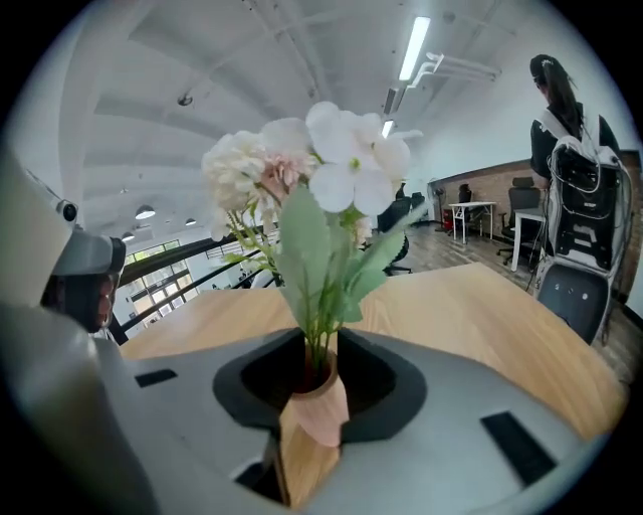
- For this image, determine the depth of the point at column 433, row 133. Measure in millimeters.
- Close to 2849 mm.
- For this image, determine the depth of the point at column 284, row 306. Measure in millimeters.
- Close to 423 mm.
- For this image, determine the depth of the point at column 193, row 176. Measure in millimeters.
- Close to 3837 mm.
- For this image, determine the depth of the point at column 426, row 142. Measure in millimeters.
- Close to 3333 mm.
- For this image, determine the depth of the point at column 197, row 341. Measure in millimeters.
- Close to 317 mm.
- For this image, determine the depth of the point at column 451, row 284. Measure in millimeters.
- Close to 320 mm.
